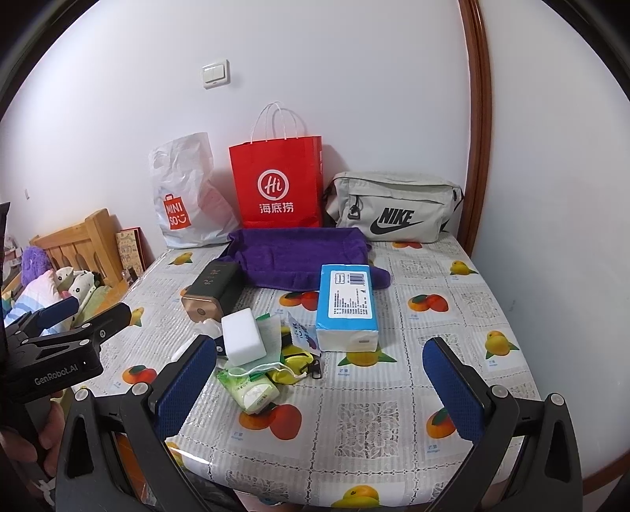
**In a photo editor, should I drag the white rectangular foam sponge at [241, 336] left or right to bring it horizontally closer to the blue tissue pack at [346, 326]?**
right

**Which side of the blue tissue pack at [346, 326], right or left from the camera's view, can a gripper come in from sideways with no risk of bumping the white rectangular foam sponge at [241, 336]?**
right

